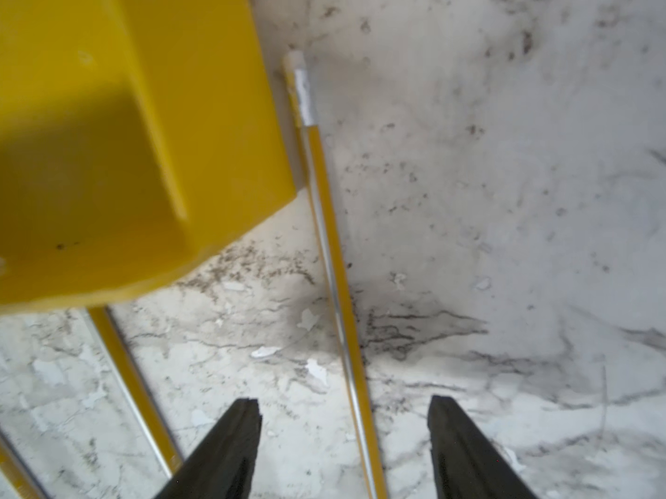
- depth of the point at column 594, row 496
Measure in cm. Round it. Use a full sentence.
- From where the picture was taken, the point at column 594, row 496 is about 11 centimetres away.
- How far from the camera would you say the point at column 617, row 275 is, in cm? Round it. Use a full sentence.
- The camera is separated from the point at column 617, row 275 by 9 centimetres.
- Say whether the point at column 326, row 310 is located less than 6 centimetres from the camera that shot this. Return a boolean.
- False
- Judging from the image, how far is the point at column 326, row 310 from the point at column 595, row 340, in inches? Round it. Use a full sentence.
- distance from the point at column 326, row 310 to the point at column 595, row 340 is roughly 3 inches
